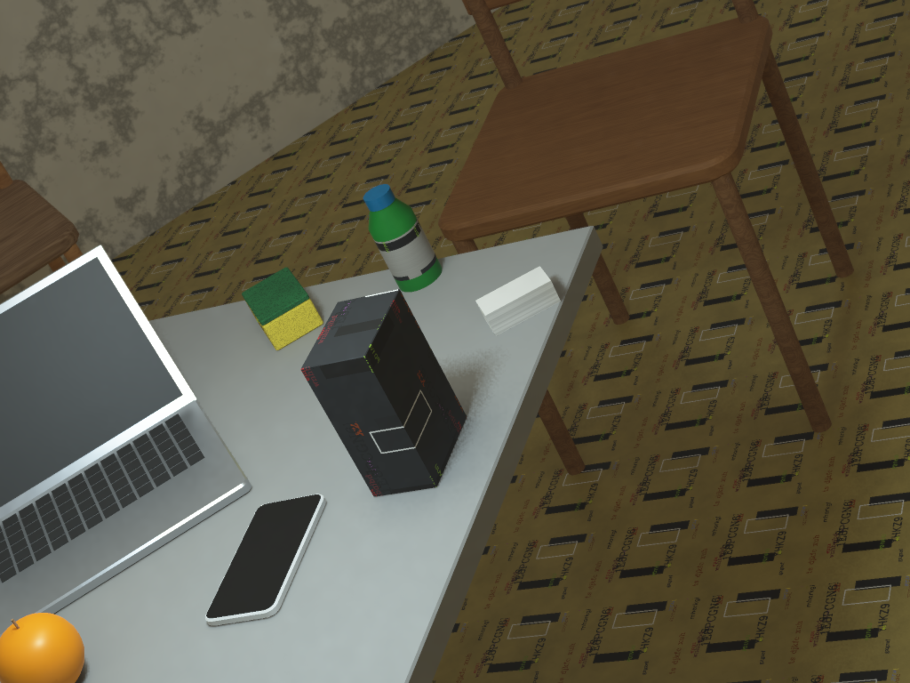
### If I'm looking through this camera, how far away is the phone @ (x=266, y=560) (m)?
1.59 m.

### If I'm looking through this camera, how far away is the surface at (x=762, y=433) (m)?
2.61 m.

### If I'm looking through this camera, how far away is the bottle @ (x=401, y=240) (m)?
1.87 m.

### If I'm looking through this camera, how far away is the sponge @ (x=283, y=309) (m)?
1.90 m.

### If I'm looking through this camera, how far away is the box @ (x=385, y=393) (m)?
1.53 m.

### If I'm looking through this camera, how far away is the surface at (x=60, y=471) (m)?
1.86 m.

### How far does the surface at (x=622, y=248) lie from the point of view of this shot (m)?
3.22 m.

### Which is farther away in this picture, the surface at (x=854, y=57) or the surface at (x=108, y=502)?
The surface at (x=854, y=57).

